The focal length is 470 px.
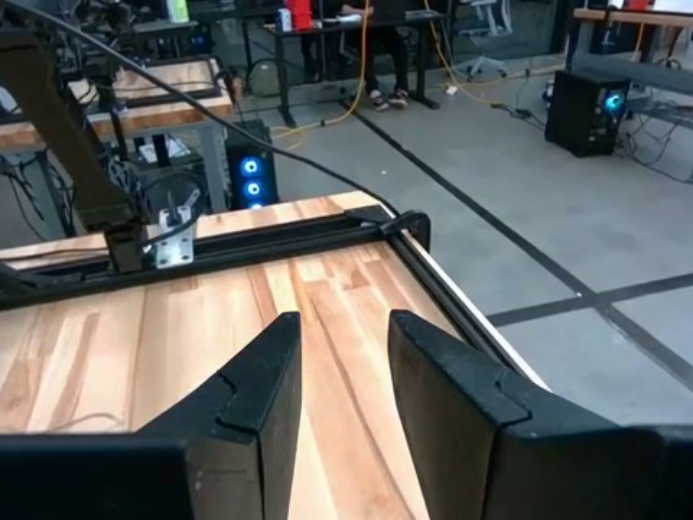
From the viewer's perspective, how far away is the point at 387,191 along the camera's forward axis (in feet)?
9.646

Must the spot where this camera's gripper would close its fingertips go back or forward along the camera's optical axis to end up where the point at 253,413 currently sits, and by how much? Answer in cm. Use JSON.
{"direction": "back", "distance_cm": 4.7}

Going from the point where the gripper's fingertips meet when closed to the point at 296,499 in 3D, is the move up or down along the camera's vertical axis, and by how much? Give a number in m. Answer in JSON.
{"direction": "down", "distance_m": 0.171}

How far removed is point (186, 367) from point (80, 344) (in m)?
0.145

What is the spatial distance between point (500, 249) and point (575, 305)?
477mm

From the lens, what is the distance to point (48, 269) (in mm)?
633

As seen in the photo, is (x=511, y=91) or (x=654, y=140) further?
(x=511, y=91)

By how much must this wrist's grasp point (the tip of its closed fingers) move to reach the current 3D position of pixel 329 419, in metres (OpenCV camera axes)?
(-0.018, 0.129, 0.326)

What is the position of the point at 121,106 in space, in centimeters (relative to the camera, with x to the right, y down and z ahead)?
(-74.2, -50.8, 149.4)

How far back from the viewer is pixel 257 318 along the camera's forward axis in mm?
563

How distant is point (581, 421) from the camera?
0.065m

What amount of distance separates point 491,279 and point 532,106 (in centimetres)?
281.2

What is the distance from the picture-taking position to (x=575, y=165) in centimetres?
318.2

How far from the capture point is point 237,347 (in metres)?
0.521

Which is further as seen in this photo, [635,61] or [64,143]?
[635,61]

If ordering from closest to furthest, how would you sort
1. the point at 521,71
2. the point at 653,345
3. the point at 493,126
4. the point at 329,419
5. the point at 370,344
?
the point at 329,419 < the point at 370,344 < the point at 653,345 < the point at 493,126 < the point at 521,71

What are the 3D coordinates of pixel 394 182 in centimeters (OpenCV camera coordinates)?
(30.2, -49.3, 304.5)

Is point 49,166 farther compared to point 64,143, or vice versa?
point 49,166

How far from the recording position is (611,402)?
1517mm

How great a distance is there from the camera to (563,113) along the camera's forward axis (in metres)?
3.378

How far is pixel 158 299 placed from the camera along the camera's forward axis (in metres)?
0.600

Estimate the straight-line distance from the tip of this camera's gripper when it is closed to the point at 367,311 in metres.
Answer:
0.462

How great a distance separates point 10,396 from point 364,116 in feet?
13.766

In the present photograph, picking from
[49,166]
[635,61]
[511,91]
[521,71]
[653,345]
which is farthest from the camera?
[521,71]

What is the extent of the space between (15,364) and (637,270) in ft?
7.537

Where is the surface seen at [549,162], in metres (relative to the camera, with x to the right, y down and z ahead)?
(1.337, -0.647, 3.225)

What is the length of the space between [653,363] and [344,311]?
5.015 ft
